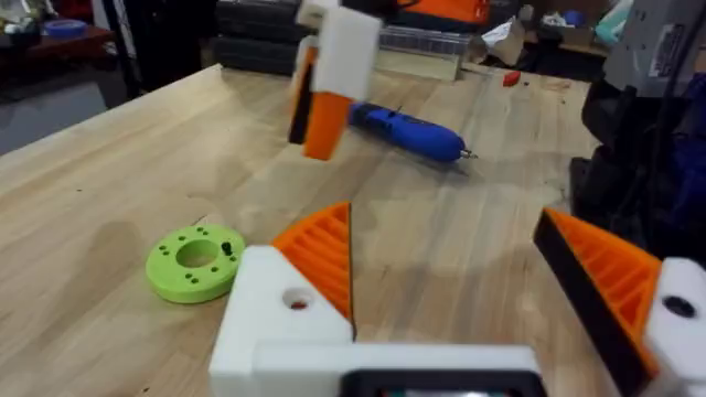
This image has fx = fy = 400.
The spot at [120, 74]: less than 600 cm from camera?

yes

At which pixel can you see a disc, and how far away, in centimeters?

[195, 261], 38 cm

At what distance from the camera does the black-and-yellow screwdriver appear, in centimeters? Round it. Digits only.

no black-and-yellow screwdriver visible

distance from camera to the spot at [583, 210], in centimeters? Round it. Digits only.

46

